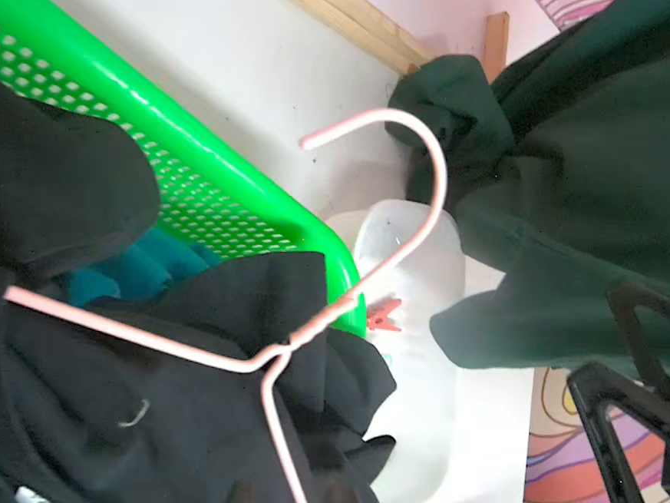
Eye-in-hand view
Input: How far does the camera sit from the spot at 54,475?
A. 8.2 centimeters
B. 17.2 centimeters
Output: B
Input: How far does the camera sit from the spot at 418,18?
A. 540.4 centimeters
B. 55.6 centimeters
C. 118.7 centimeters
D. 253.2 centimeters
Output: B
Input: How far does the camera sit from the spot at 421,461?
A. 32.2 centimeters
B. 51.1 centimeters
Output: B
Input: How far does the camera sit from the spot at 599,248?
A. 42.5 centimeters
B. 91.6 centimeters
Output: A
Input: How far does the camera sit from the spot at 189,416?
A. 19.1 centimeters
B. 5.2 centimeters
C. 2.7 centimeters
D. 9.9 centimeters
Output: A
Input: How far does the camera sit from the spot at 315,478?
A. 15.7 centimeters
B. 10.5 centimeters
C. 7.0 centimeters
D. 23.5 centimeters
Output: D
